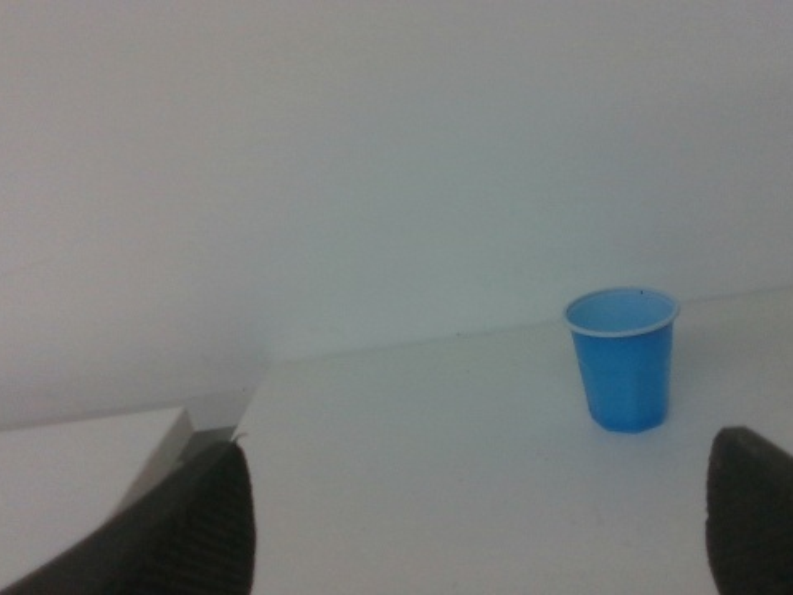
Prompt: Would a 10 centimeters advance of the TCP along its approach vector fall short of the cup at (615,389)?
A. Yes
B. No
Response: A

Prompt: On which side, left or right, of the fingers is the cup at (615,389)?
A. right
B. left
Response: A

